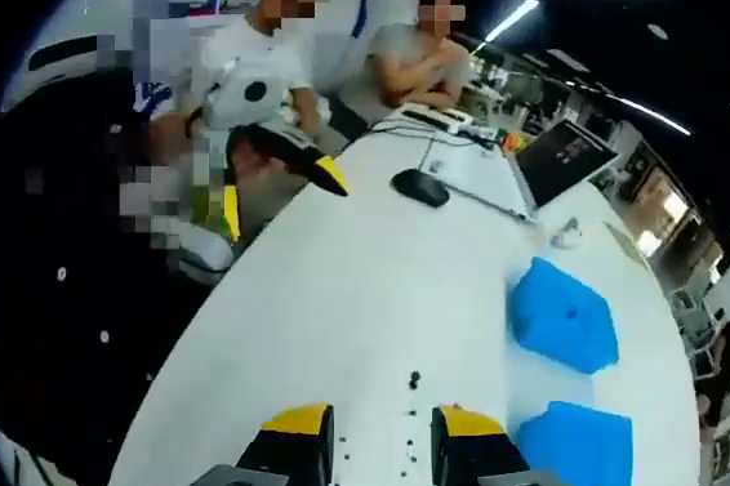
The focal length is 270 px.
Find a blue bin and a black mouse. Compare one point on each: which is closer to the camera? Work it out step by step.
Blue bin: pixel (560, 325), depth ≈ 25.9 cm
Black mouse: pixel (410, 183), depth ≈ 42.6 cm
Compare the depths: 25.9 < 42.6
Answer: blue bin
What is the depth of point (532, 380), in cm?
26.4
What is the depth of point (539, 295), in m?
0.291
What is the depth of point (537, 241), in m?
0.465
